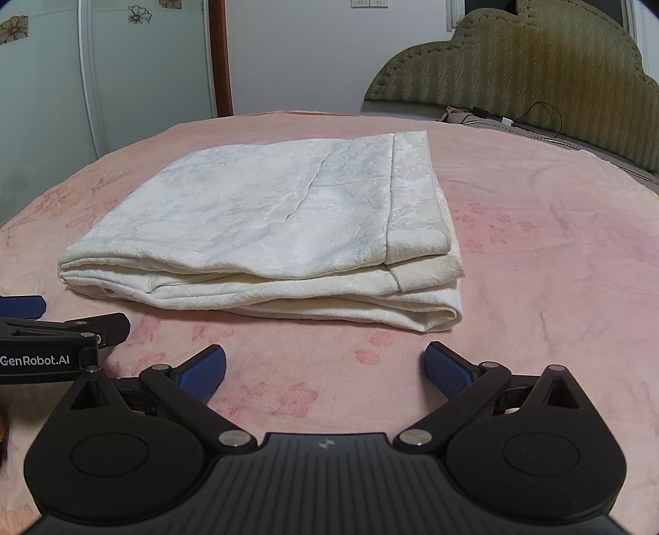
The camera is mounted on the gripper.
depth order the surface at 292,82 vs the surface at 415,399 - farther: The surface at 292,82.
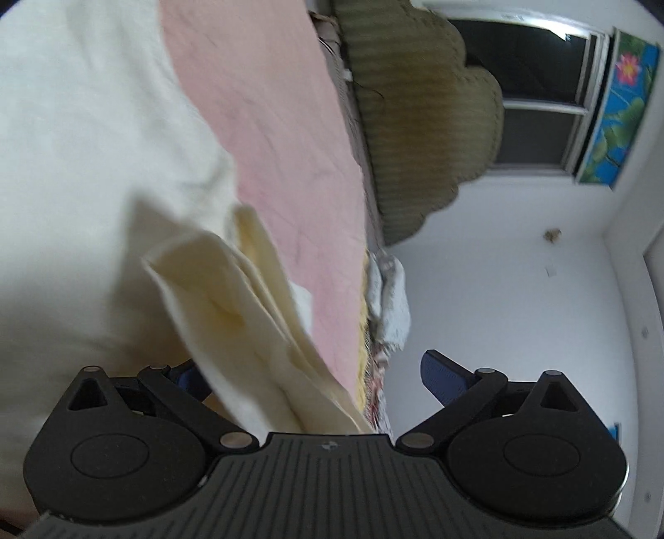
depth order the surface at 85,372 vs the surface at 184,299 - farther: The surface at 184,299.
